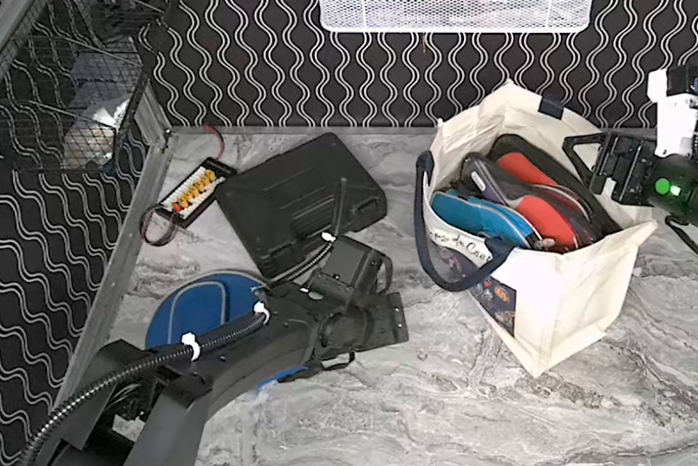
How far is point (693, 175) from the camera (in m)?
0.611
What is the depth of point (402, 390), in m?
0.914
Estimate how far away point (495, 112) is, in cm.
96.2
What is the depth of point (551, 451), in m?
0.863
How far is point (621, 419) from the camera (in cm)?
88.9
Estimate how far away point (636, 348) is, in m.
0.955
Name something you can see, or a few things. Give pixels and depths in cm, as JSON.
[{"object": "red paddle case", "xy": [558, 212], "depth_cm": 87.8}, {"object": "cream canvas tote bag", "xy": [511, 212], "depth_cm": 87.8}, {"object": "teal paddle case", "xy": [465, 213], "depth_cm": 95.5}, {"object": "dark grey paddle case", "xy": [518, 166], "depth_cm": 99.4}, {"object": "black plastic case", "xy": [268, 205], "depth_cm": 104.7}]
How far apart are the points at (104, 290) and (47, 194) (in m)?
0.222
